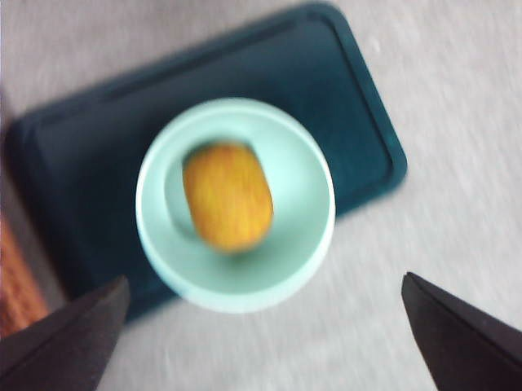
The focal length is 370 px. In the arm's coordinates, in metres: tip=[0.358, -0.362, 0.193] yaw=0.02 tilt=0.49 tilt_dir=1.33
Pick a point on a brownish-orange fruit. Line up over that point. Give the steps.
Brownish-orange fruit: at (227, 195)
Spot straight below the gripper: (241, 259)
Error right in the picture ≈ -0.012 m
Error up in the picture ≈ 0.042 m
Picture right, in the arm's axes = (cos(yaw), sin(yaw)) = (cos(0.02), sin(0.02)) = (1.000, 0.020)
Picture up, in the arm's axes = (-sin(yaw), cos(yaw)) = (-0.020, 1.000)
Move = error right × picture right + error up × picture up = -0.012 × (1.000, 0.020) + 0.042 × (-0.020, 1.000) = (-0.013, 0.042) m
New position = tip + move = (0.358, -0.362) + (-0.013, 0.042) = (0.345, -0.320) m
Distance to move = √((-0.013)² + 0.042²) = 0.044 m
Lined up before moving (within 0.02 m)? 0.044 ≥ 0.02, so no
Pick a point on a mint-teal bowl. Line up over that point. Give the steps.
Mint-teal bowl: at (245, 288)
Spot straight below the gripper: (241, 259)
Error right in the picture ≈ 0.001 m
Error up in the picture ≈ -0.017 m
Picture right, in the arm's axes = (cos(yaw), sin(yaw)) = (cos(0.02), sin(0.02)) = (1.000, 0.020)
Picture up, in the arm's axes = (-sin(yaw), cos(yaw)) = (-0.020, 1.000)
Move = error right × picture right + error up × picture up = 0.001 × (1.000, 0.020) + (-0.017) × (-0.020, 1.000) = (0.001, -0.017) m
New position = tip + move = (0.358, -0.362) + (0.001, -0.017) = (0.359, -0.379) m
Distance to move = √(0.001² + (-0.017)²) = 0.017 m
Lined up before moving (within 0.02 m)? 0.017 < 0.02, so yes
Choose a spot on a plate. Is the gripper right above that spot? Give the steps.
Plate: at (326, 98)
Spot straight below the gripper: (241, 259)
Error right in the picture ≈ 0.069 m
Error up in the picture ≈ 0.127 m
Picture right, in the arm's axes = (cos(yaw), sin(yaw)) = (cos(0.02), sin(0.02)) = (1.000, 0.020)
Picture up, in the arm's axes = (-sin(yaw), cos(yaw)) = (-0.020, 1.000)
Move = error right × picture right + error up × picture up = 0.069 × (1.000, 0.020) + 0.127 × (-0.020, 1.000) = (0.066, 0.128) m
New position = tip + move = (0.358, -0.362) + (0.066, 0.128) = (0.424, -0.234) m
Distance to move = √(0.066² + 0.128²) = 0.144 m
Lined up (within 0.02 m)? 0.144 ≥ 0.02, so no
